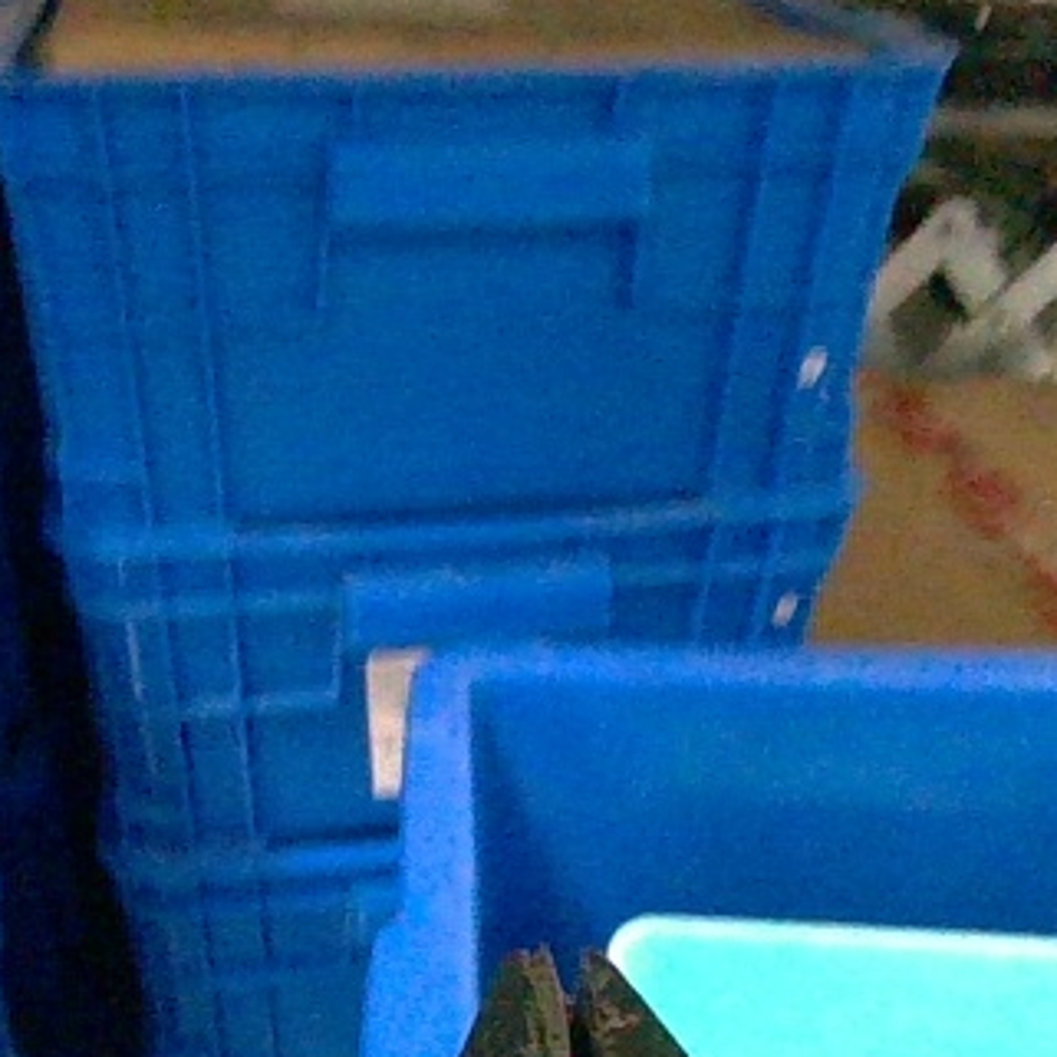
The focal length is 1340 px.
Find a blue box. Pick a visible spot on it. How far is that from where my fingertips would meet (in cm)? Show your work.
Where the fingertips would meet: pixel (549, 1014), depth ≈ 10.0 cm
Blue box: pixel (344, 298), depth ≈ 44.8 cm
Ahead = object depth - fingertip depth = 44.8 - 10.0 = 34.8 cm
Right of the fingertips ≈ -3.9 cm
Down from the fingertips ≈ -16.2 cm
Straight-line distance = √(ahead² + right² + down²) = √(34.8² + (-3.9)² + (-16.2)²) = 38.6 cm
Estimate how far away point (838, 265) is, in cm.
47.9
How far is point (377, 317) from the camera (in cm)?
45.4
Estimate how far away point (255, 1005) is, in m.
0.622
